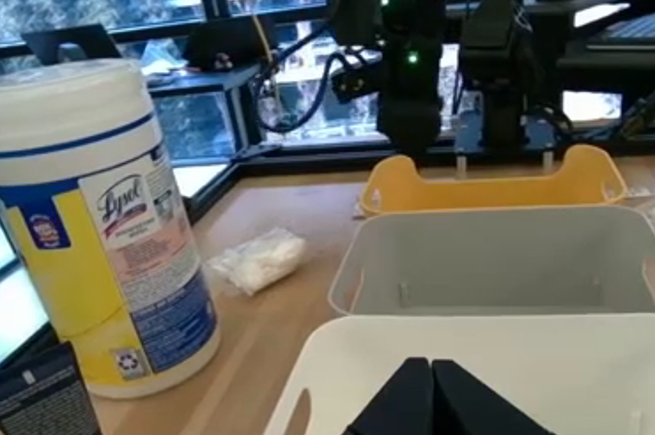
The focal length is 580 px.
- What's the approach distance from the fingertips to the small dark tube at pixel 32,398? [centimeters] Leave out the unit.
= 14.3
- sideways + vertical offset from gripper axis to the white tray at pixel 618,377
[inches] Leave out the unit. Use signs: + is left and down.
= [-4.5, 3.5]
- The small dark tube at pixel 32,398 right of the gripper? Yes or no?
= no
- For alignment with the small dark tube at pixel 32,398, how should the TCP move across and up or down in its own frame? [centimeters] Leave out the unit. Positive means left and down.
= [17.6, 9.1]
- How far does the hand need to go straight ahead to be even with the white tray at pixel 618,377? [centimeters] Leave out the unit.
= 15.9
